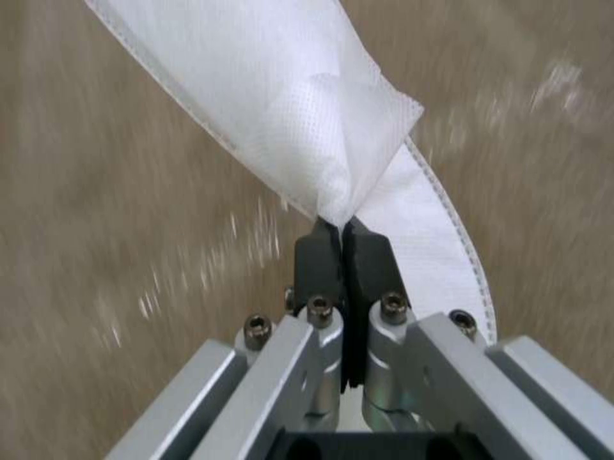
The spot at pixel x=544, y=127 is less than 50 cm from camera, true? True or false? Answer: True
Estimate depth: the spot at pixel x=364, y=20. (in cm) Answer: Depth: 39.5 cm.
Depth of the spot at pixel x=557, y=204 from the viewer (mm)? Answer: Depth: 284 mm.
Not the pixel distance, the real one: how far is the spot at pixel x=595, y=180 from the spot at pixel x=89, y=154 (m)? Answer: It's about 0.504 m.
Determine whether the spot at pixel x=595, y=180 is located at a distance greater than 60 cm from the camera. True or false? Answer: False
